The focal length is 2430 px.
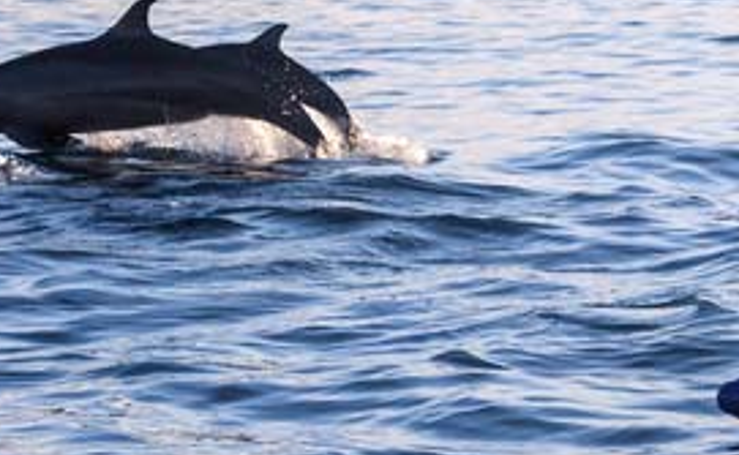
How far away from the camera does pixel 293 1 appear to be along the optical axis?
47.6 metres

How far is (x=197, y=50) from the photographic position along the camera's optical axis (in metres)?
17.9

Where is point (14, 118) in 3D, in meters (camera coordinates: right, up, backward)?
(-2.51, 0.78, -17.45)

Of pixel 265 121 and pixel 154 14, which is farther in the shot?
pixel 154 14

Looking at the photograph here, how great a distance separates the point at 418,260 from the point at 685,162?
5.30 m

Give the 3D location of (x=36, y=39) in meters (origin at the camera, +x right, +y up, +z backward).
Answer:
(-4.61, 2.62, -34.04)

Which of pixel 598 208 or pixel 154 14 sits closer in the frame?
pixel 598 208

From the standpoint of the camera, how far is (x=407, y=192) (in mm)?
16477

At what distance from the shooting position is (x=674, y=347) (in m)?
11.3

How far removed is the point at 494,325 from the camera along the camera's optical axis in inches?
471

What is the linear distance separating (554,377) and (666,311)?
166 cm

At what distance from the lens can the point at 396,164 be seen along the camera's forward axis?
58.7ft

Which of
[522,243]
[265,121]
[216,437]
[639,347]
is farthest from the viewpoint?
[265,121]

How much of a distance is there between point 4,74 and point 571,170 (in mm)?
4261

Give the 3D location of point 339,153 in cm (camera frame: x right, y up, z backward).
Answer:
(-22, 55, -1808)

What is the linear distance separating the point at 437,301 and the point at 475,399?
2.49m

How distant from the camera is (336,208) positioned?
15424 mm

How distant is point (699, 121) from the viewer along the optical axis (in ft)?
72.0

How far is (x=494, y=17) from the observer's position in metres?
40.2

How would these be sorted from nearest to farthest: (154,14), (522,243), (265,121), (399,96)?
(522,243) < (265,121) < (399,96) < (154,14)

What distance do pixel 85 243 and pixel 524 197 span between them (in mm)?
3562

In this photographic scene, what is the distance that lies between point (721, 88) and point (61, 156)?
384 inches

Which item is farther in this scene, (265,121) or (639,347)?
(265,121)
